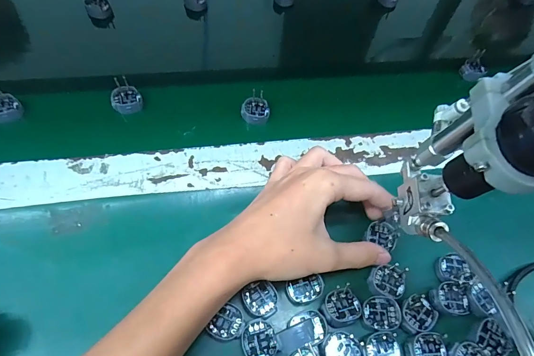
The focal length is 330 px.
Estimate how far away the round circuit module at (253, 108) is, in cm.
34.6
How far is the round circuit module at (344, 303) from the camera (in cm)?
25.0
